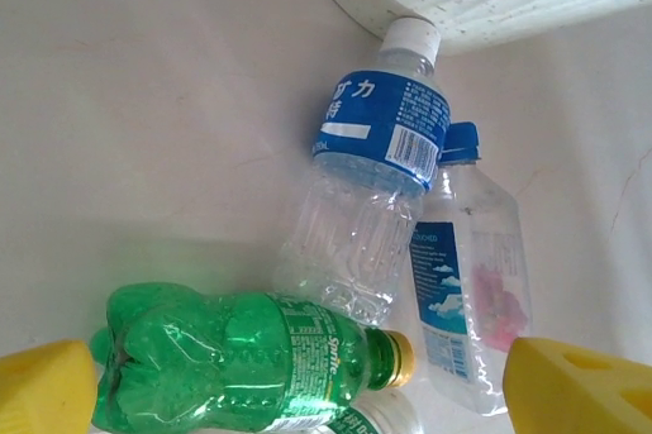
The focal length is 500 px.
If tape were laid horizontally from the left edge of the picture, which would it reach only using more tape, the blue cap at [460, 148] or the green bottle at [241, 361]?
the blue cap
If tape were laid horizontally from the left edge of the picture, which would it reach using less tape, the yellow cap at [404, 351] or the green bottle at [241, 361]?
the green bottle
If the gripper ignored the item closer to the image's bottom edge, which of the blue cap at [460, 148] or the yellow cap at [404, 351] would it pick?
the blue cap
